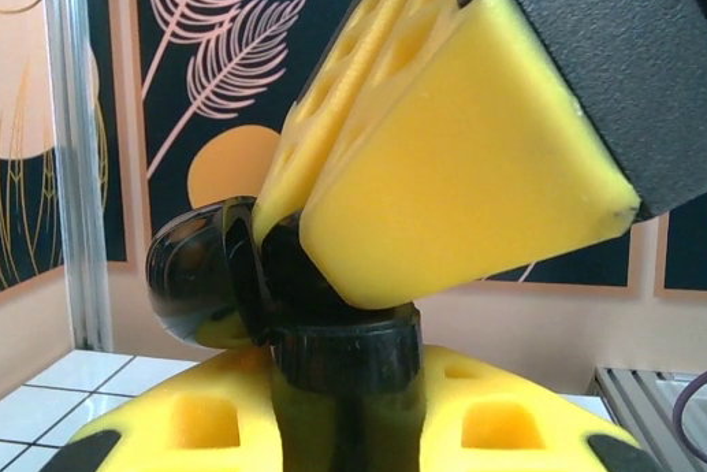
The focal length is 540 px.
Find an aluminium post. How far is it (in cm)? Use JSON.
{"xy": [69, 90], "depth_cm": 76.4}
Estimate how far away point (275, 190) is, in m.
0.083
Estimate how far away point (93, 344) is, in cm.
81.3
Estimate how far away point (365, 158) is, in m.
0.065
